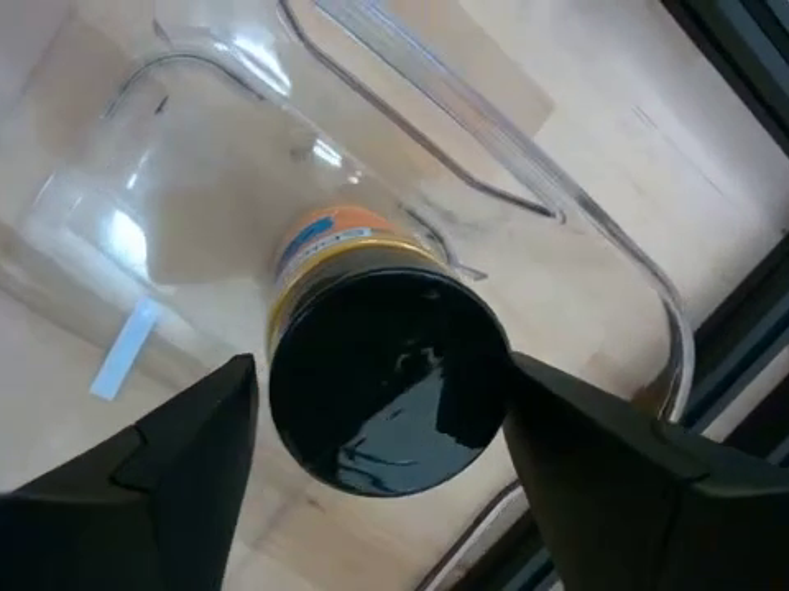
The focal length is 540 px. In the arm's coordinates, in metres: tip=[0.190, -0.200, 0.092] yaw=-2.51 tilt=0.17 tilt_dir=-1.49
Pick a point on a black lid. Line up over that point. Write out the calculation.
Black lid: pixel (388, 391)
Where the gripper would land: (390, 385)
Gap right in the picture ≈ -0.002 m
Gap up in the picture ≈ 0.003 m
Picture right, in the arm's axes = (cos(yaw), sin(yaw)) = (cos(-2.51), sin(-2.51)) = (-0.807, -0.590)
Picture up, in the arm's axes = (-sin(yaw), cos(yaw)) = (0.590, -0.807)
Move = gap right · picture right + gap up · picture up = -0.002 · (-0.807, -0.590) + 0.003 · (0.590, -0.807) = (0.003, -0.001) m
Target = tip + move = (0.190, -0.200) + (0.003, -0.001) = (0.193, -0.201) m
Length of the move = √(0.003² + (-0.001)²) = 0.003 m
Lined up before moving (within 0.02 m)? 0.003 < 0.02, so yes
